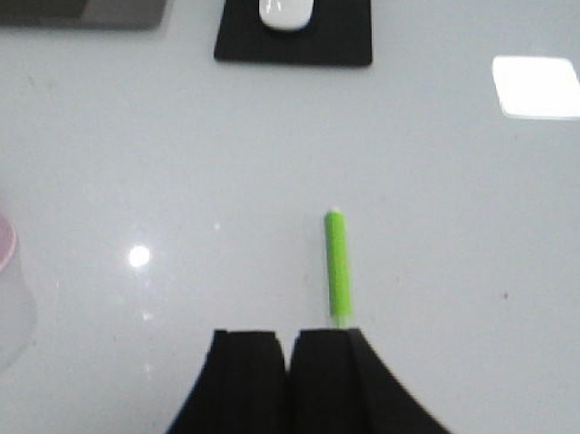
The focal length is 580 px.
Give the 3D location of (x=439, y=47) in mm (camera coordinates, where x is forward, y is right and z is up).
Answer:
(606, 154, 174)

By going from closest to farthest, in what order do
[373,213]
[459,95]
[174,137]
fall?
[373,213]
[174,137]
[459,95]

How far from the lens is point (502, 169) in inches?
20.22

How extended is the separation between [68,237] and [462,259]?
1.027ft

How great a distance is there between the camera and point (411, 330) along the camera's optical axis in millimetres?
426

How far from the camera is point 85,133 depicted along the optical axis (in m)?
0.529

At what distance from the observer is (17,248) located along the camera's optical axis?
45.7 cm

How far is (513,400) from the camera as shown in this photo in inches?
15.68

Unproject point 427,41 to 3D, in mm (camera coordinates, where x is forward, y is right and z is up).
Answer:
(611, 143, 182)

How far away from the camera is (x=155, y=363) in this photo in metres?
0.406

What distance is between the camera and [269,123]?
0.542 m

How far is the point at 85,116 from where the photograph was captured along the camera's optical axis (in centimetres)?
54.0

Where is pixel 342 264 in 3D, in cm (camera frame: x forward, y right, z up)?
(44.7, 4.0, -3.6)

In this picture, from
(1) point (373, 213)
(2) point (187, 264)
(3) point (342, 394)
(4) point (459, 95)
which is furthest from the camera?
(4) point (459, 95)

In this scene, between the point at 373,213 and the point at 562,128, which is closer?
the point at 373,213

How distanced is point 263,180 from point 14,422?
25.9 cm

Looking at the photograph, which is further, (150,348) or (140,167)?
(140,167)

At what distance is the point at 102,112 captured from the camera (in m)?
0.544

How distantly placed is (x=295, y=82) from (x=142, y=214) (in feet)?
0.674

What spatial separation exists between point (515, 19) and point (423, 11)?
9.7 centimetres

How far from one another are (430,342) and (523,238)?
125 mm

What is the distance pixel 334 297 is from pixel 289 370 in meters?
0.334

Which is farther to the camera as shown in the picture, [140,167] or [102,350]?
[140,167]
